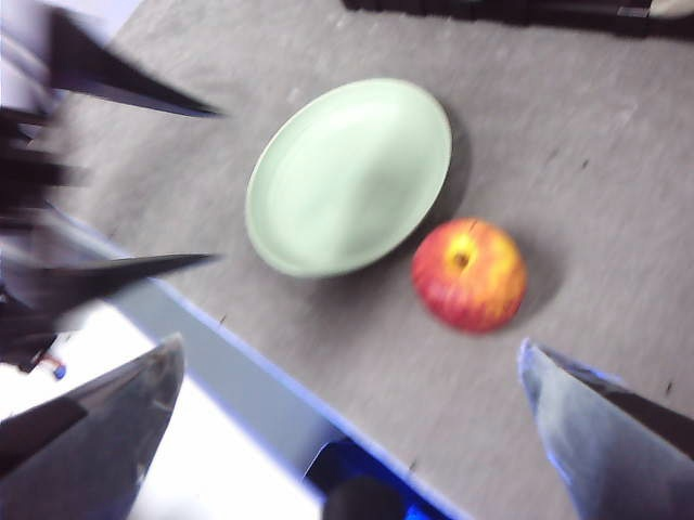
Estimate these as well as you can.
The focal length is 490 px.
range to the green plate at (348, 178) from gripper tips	34 cm
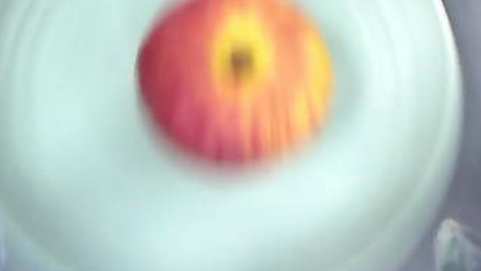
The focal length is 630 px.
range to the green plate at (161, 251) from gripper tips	14 cm
